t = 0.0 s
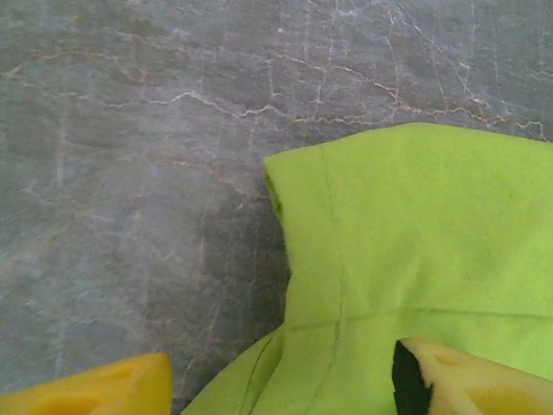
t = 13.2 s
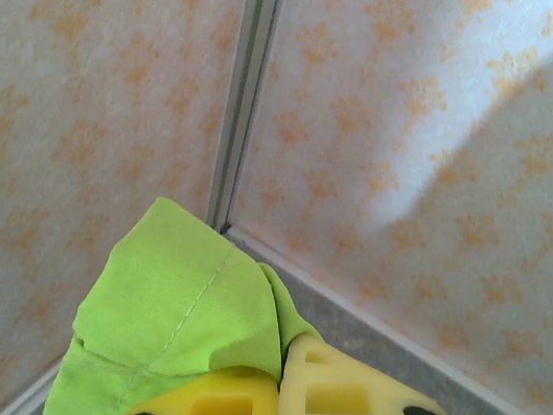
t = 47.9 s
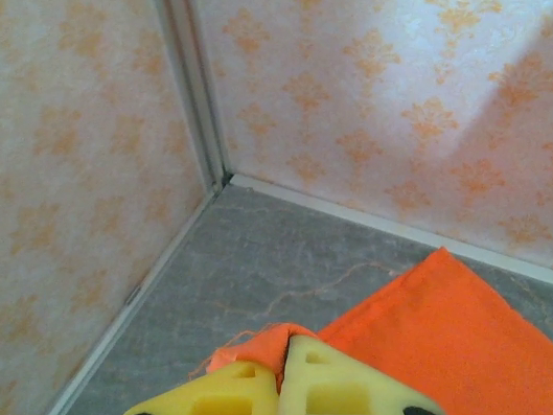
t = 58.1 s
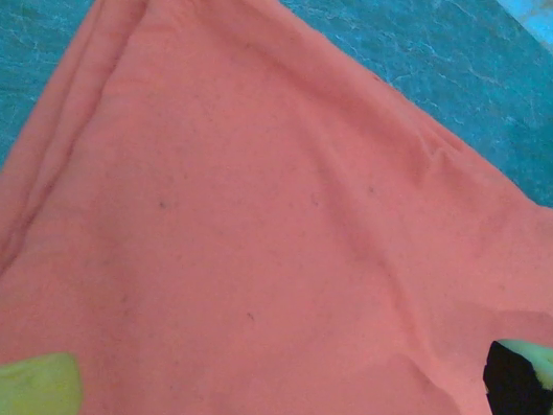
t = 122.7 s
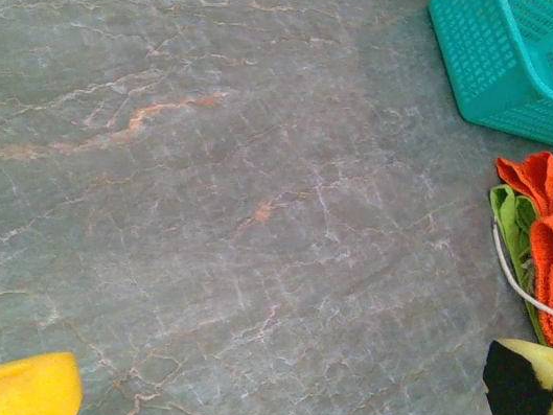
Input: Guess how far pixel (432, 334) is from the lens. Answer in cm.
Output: about 36.5 centimeters
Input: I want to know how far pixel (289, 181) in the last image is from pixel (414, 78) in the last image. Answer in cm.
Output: about 25.5 centimeters
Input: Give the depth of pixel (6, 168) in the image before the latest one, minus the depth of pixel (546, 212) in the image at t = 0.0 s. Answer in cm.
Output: 4.4 centimeters
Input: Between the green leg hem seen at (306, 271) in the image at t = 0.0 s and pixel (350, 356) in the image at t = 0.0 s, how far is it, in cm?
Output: about 2.9 centimeters
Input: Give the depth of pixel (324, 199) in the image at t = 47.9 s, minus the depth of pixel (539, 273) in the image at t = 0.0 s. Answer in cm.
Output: 46.0 centimeters
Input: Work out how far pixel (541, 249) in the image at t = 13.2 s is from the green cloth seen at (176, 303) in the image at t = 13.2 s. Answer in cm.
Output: about 53.3 centimeters
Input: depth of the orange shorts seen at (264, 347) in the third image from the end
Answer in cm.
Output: about 8.5 centimeters
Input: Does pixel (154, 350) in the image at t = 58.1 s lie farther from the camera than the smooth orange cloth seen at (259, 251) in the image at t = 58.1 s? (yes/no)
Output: no
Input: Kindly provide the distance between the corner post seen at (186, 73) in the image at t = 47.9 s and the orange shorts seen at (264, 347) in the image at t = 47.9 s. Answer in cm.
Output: about 47.3 centimeters
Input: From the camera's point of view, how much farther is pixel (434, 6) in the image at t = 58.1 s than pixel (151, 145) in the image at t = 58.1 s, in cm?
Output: about 18.9 centimeters
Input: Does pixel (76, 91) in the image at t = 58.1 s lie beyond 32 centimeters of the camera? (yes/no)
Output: no
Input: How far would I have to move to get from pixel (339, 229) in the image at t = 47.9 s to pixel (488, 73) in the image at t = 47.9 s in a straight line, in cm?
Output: about 25.7 centimeters
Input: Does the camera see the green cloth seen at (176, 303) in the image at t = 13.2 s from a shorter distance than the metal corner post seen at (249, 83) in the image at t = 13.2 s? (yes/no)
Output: yes
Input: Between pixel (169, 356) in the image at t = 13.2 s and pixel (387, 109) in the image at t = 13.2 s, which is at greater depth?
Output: pixel (387, 109) in the image at t = 13.2 s
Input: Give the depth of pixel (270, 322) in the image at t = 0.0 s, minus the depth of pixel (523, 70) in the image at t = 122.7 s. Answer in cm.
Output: -28.3 centimeters
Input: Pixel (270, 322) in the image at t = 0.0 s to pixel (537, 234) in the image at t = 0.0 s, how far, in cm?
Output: about 9.1 centimeters
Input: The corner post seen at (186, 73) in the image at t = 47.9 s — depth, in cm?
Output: about 50.4 centimeters
